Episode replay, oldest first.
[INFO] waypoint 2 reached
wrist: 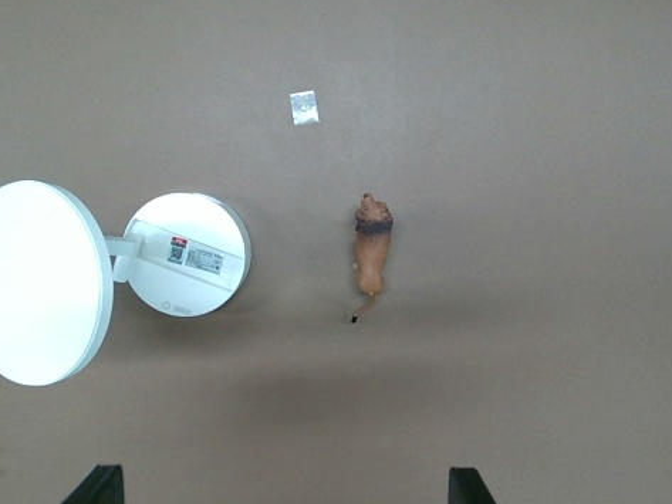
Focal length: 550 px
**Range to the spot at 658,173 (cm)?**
54.3

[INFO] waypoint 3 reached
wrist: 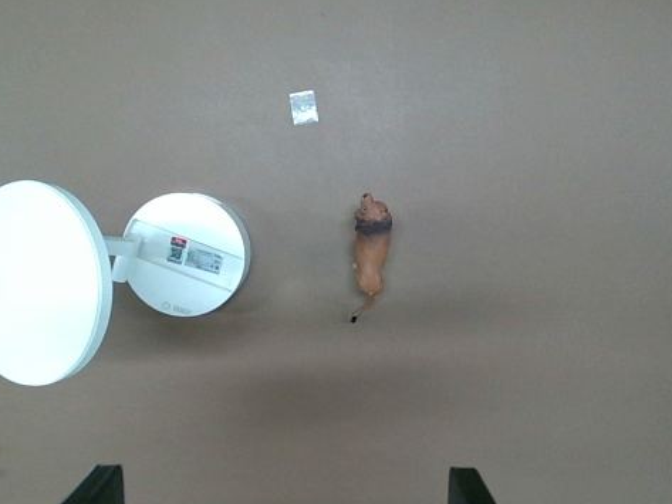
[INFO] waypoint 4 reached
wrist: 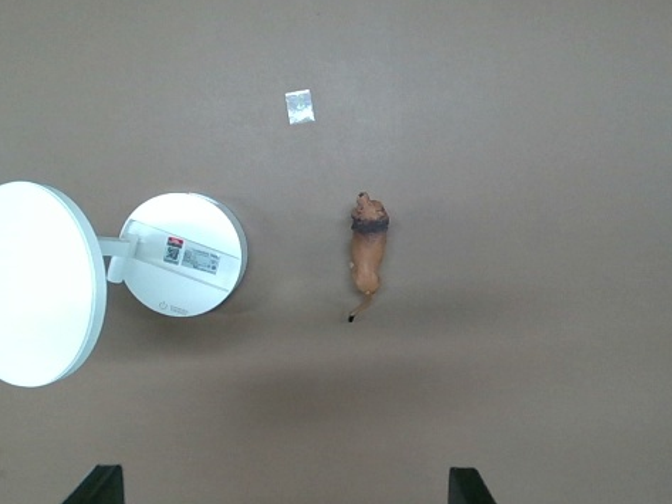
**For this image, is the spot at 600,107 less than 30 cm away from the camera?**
no

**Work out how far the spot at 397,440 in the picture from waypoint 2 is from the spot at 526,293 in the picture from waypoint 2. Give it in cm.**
20.1

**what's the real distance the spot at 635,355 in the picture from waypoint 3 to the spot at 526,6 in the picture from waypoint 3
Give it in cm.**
36.1

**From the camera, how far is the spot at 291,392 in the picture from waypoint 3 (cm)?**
56.0

